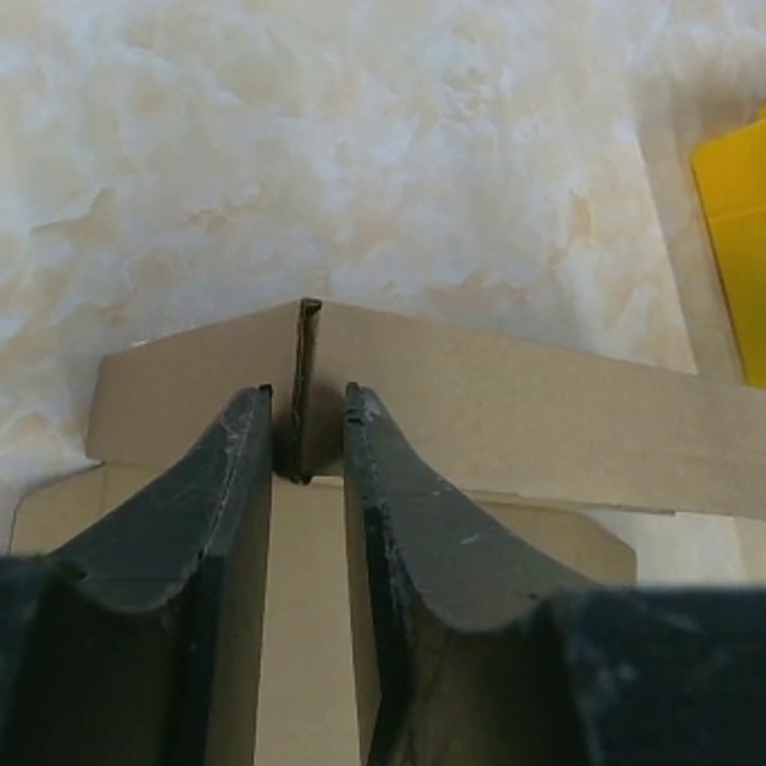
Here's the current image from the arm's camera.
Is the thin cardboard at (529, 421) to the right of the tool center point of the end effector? Yep.
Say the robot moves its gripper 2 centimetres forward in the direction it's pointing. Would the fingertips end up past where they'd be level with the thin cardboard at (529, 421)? Yep.
